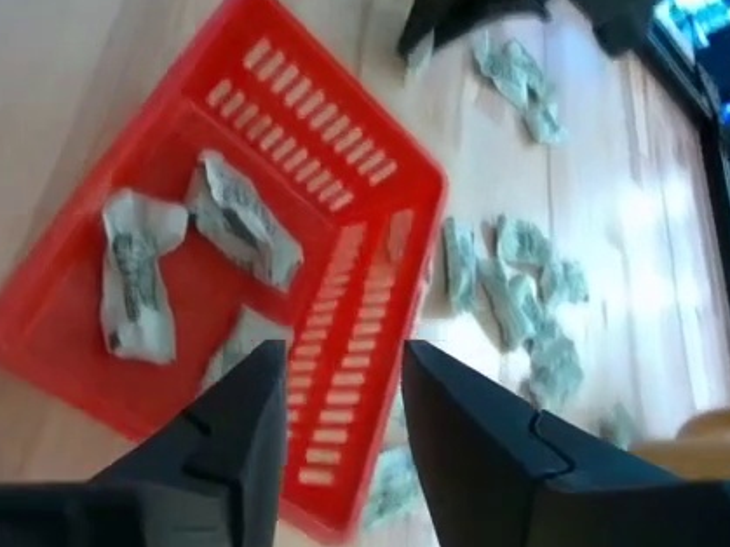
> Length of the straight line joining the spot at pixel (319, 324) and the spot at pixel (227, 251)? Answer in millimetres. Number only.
46
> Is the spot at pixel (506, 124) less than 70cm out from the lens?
Yep.
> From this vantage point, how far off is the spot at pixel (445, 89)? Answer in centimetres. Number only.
37.0
